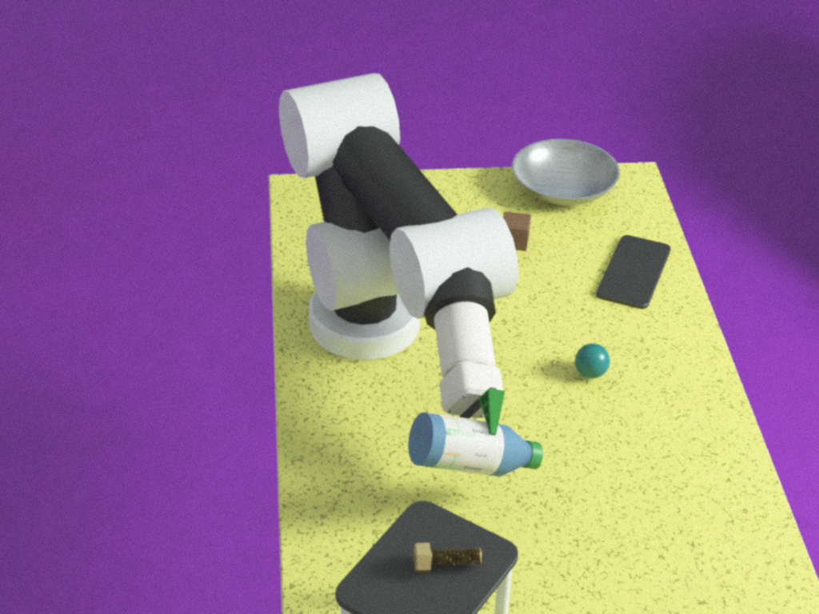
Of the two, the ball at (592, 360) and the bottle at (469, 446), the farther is the ball.
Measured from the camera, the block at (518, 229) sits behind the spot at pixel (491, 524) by 0.36 meters.
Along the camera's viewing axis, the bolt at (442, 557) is 1.37 meters out.
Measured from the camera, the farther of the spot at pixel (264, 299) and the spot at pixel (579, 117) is the spot at pixel (579, 117).
